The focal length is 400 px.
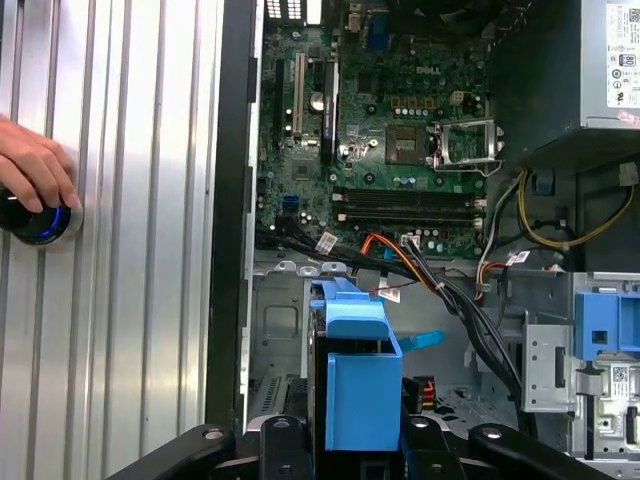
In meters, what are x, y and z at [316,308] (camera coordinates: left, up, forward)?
(0.000, -0.023, 0.144)

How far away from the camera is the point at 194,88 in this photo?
443mm

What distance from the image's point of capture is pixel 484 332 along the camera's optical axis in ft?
1.129

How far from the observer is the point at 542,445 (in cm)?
10.3

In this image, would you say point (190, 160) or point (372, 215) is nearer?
point (372, 215)

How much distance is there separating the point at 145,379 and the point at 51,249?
17.5 centimetres

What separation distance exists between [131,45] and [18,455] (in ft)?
1.521

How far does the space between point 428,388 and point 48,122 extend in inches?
18.72

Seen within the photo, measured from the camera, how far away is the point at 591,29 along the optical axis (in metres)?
0.288

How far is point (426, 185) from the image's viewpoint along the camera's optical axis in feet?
1.388

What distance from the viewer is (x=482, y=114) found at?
426 mm

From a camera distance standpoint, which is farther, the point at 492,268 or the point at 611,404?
the point at 492,268

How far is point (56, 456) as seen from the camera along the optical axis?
422 millimetres

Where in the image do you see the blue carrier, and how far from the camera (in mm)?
(357, 371), 110 mm

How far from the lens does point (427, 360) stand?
1.424 feet

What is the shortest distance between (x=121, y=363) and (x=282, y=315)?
0.183 metres

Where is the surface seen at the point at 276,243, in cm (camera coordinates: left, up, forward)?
(4.2, 0.1, 40.5)

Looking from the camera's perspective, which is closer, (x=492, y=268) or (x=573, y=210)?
(x=492, y=268)
